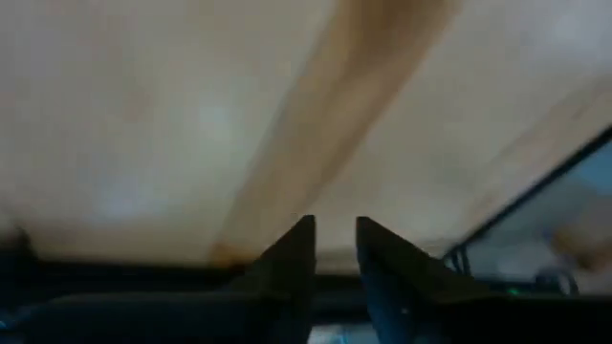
Q: Compute the depth of the point at (138,25) in camera coordinates. Answer in centimeters.
A: 11
Q: Compute the depth of the point at (342,106) in camera coordinates. Answer in centimeters.
A: 15
Q: Compute the depth of the point at (406,33) in camera coordinates. Answer in centimeters.
A: 13
Q: Compute the depth of the point at (415,212) in camera coordinates. Answer in centimeters.
A: 25
Q: Compute the depth of the point at (129,131) in camera coordinates. Answer in centimeters.
A: 13
Q: Compute the depth of the point at (163,234) in camera coordinates. Answer in centimeters.
A: 19
